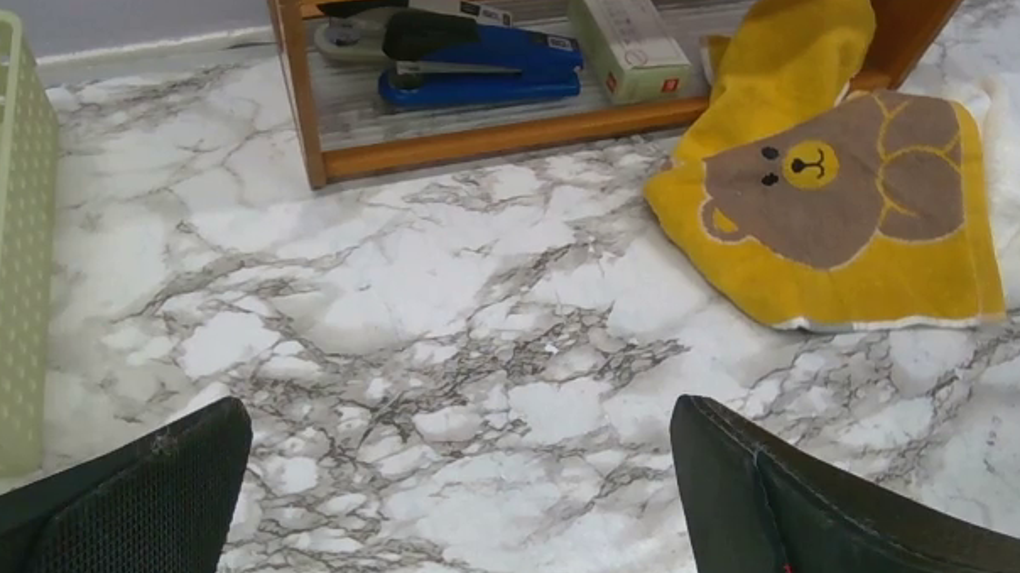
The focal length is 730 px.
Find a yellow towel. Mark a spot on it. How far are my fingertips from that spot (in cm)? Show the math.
Where the fingertips would meet: at (458, 413), depth ≈ 14.9 cm
Yellow towel: at (818, 198), depth ≈ 51.5 cm
Ahead = object depth - fingertip depth = 51.5 - 14.9 = 36.6 cm
Right of the fingertips ≈ 23.6 cm
Down from the fingertips ≈ -10.6 cm
Straight-line distance = sqrt(ahead^2 + right^2 + down^2) = sqrt(36.6^2 + 23.6^2 + (-10.6)^2) = 44.8 cm
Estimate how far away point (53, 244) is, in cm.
47.1
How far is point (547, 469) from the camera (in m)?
0.428
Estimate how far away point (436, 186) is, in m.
0.526
